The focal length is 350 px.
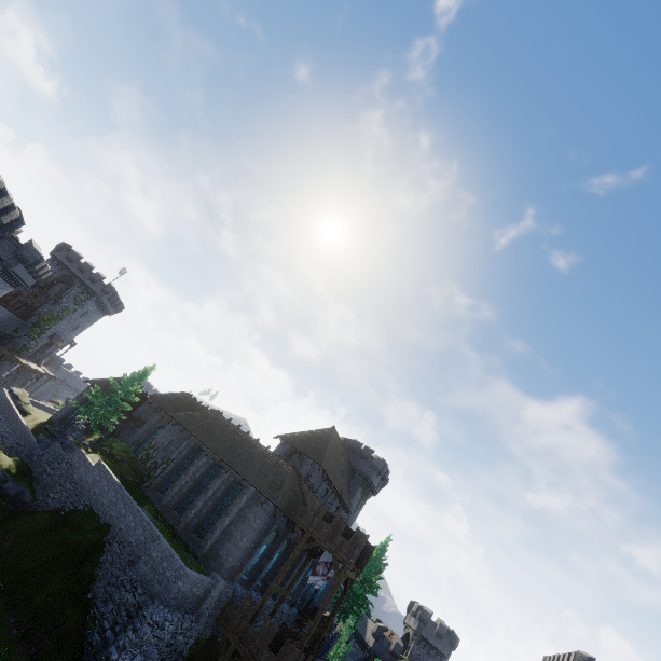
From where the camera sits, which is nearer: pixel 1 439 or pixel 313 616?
pixel 1 439

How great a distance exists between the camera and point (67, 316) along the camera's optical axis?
58.1 meters

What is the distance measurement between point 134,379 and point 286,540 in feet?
71.2

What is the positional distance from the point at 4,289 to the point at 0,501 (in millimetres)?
25803

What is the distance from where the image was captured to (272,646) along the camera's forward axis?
25298mm

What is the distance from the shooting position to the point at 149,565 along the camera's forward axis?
861 inches

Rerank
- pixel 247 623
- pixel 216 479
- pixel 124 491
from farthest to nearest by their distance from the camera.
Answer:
pixel 216 479 > pixel 124 491 > pixel 247 623

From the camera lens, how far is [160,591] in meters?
20.7

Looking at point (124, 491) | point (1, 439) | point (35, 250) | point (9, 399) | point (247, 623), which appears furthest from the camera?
point (9, 399)

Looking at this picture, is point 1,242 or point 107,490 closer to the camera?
point 107,490

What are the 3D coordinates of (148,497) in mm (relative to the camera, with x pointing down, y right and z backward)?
(14470, -15701, -29899)

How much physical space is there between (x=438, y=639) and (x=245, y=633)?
4557 centimetres

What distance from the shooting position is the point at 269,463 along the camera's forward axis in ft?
101

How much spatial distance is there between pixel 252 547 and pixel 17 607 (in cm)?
1380

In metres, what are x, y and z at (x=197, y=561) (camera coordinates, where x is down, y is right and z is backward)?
(16.47, -9.43, -24.64)

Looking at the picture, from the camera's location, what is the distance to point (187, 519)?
2773 centimetres

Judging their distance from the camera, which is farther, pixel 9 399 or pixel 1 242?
pixel 9 399

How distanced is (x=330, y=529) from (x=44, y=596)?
17.8 m

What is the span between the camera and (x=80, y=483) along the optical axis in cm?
2752

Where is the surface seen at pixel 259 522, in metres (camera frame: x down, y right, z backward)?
(14.94, -5.52, -26.80)

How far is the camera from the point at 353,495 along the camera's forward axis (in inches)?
1941

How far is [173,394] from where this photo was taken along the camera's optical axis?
43.7m

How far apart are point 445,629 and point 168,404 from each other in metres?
54.0
